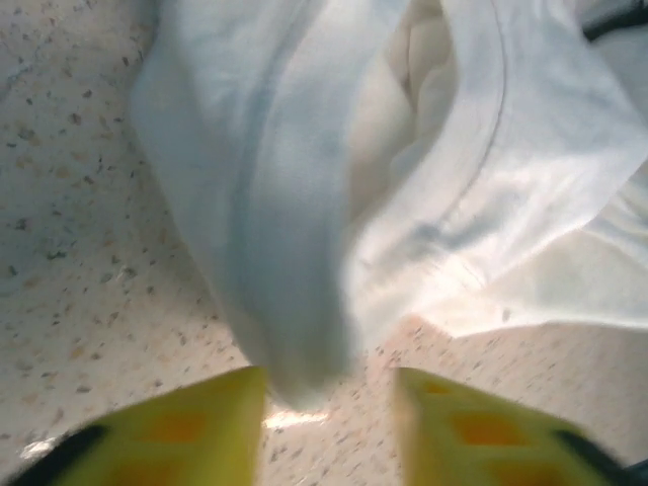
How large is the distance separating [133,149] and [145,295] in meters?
0.050

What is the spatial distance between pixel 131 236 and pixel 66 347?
1.58 inches

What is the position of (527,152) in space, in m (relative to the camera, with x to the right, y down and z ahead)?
(0.083, -0.037, 0.160)

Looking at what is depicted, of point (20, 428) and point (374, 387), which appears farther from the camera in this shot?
point (374, 387)

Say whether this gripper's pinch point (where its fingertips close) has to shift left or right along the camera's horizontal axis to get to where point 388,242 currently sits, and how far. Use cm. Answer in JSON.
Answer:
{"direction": "right", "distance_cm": 2.1}

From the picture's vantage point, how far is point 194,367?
5.73 inches

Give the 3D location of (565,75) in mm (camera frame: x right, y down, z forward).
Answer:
(113, -78, 182)

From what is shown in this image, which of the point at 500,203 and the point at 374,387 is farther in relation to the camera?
the point at 374,387

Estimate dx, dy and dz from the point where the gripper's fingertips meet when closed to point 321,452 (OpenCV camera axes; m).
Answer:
(-0.002, 0.059, 0.082)

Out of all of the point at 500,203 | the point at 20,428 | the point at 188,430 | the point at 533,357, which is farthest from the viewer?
the point at 533,357

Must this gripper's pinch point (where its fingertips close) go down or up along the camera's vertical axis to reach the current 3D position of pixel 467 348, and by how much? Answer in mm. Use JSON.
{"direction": "down", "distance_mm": 28}

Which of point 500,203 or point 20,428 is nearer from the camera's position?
point 20,428

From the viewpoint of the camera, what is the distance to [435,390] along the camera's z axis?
78 mm

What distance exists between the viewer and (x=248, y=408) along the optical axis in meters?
0.078

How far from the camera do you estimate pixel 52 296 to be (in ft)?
0.399

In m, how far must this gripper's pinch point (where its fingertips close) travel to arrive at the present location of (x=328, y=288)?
0.033

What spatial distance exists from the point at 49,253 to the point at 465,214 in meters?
0.144

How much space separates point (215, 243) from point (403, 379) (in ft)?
0.219

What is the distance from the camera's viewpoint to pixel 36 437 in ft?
0.394

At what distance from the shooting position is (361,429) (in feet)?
0.615

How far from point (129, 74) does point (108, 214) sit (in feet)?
0.158

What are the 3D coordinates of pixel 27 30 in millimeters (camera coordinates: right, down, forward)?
(-90, -64, 118)

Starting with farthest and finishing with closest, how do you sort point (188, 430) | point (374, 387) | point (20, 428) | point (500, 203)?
1. point (374, 387)
2. point (500, 203)
3. point (20, 428)
4. point (188, 430)

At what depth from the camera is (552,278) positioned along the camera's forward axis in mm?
200

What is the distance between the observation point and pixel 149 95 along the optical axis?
13.1 centimetres

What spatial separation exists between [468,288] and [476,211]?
0.032 m

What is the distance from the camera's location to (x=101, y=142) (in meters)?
0.129
